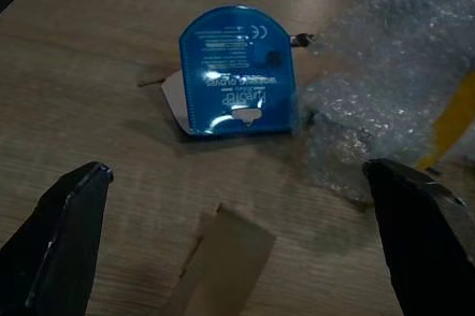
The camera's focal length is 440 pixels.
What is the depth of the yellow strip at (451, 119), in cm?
23.5
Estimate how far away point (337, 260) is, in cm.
20.4
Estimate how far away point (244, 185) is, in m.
0.229
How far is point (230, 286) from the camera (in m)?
0.185
